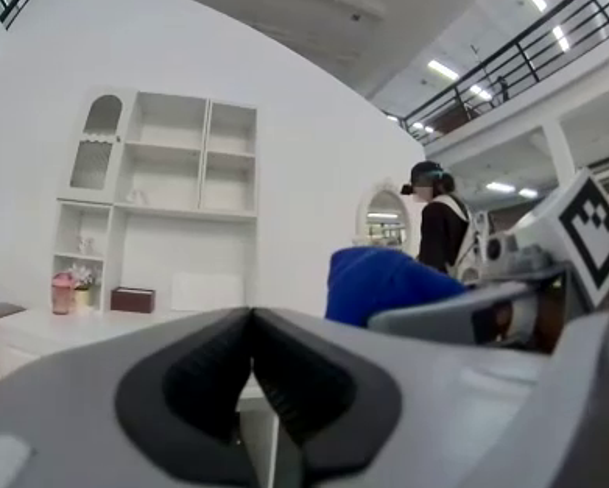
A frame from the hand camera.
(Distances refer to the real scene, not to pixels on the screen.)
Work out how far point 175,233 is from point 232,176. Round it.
0.5 m.
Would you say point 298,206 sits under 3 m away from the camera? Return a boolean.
True
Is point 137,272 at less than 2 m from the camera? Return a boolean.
True
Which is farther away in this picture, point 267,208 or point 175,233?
Point 267,208.
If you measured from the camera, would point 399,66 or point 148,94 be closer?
Point 148,94.
